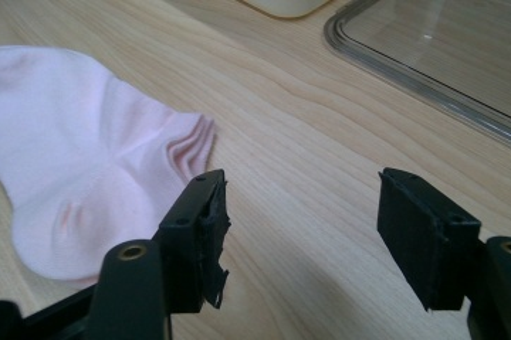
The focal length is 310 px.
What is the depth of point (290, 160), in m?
0.16
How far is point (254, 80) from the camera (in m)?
0.20
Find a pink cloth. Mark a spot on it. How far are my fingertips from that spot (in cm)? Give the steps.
Where the fingertips would meet: at (300, 187), depth ~ 11.2 cm
Pink cloth: at (94, 153), depth ~ 16.4 cm
Forward = object depth - fingertip depth = 16.4 - 11.2 = 5.2 cm
Right of the fingertips ~ -10.6 cm
Down from the fingertips ~ -1.5 cm
Total distance = sqrt(forward**2 + right**2 + down**2) = sqrt(5.2**2 + (-10.6)**2 + (-1.5)**2) = 11.9 cm
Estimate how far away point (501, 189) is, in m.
0.15
